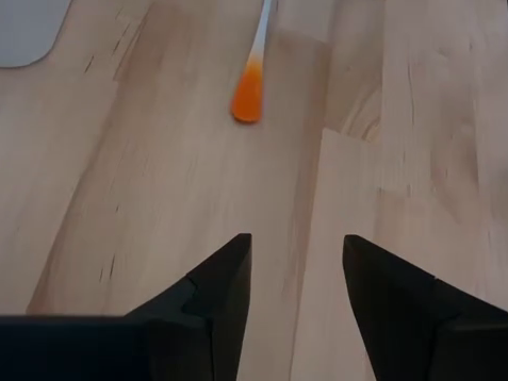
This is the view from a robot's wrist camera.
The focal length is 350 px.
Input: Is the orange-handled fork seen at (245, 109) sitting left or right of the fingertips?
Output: left
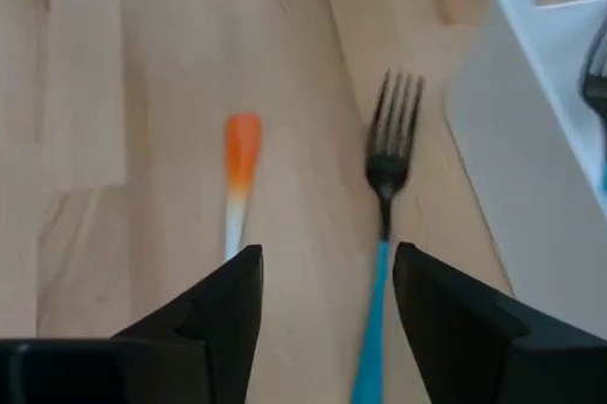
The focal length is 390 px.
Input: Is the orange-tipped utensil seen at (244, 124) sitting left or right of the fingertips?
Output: left
